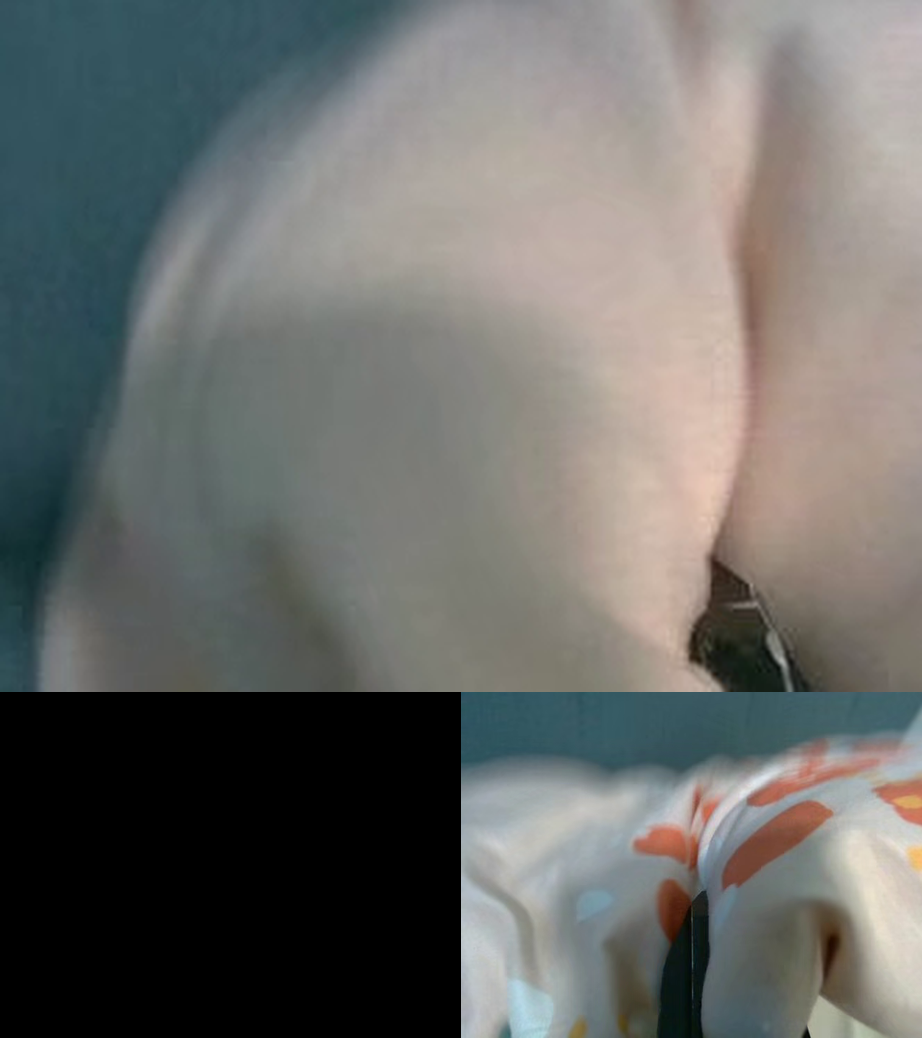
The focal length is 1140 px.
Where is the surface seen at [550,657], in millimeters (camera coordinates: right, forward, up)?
(5, 64, -18)

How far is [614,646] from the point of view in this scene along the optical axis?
0.064 meters

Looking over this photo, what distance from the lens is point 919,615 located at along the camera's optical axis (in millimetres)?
80

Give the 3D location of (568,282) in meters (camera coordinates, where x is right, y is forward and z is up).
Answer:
(0.008, 0.090, 0.005)

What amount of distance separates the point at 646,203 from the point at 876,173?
0.024 meters

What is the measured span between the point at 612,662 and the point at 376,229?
0.047m

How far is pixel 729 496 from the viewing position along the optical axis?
91 millimetres

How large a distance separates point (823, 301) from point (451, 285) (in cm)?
3.5

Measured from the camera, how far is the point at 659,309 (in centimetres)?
9.0

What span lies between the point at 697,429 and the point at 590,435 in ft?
0.042

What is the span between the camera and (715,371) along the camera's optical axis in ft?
0.296

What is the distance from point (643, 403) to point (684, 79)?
0.049 metres

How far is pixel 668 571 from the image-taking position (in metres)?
0.071

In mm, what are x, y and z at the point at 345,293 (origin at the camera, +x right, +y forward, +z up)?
(-9, 91, 4)

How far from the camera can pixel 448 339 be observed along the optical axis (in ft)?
0.274

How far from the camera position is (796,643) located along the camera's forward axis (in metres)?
0.086

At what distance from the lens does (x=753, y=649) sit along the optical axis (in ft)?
0.249
